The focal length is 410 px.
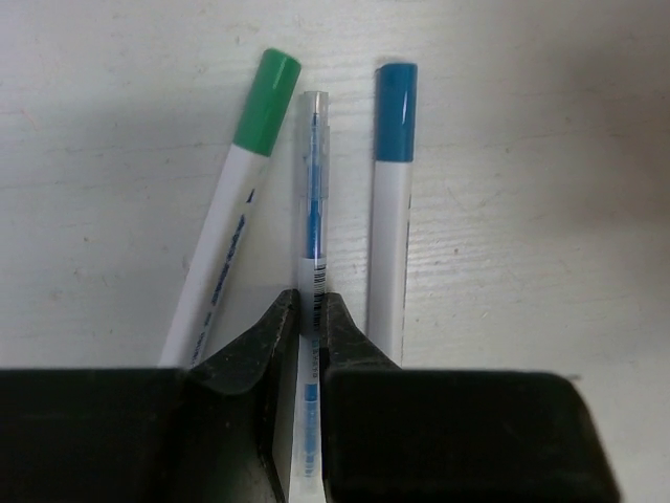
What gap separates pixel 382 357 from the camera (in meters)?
0.088

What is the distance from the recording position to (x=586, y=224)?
6.40 inches

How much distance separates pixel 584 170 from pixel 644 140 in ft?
0.084

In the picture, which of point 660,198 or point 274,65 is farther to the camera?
point 660,198

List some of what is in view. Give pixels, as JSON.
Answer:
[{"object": "clear pen", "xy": [312, 209]}]

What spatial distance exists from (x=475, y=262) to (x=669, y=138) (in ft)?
0.289

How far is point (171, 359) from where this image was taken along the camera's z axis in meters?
0.151

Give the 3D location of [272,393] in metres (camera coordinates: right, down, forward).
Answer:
(-0.011, 0.028, 0.083)

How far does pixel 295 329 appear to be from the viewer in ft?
0.424

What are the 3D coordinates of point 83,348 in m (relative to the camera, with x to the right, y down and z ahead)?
(-0.087, 0.033, 0.146)

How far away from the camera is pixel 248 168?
5.34 inches

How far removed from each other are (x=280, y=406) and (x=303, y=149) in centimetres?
8.2

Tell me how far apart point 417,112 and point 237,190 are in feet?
0.219

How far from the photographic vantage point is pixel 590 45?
142mm

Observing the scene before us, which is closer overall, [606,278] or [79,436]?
[79,436]

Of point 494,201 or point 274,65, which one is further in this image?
point 494,201

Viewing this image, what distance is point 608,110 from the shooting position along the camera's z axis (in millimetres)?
150

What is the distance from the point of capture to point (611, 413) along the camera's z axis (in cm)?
19.4
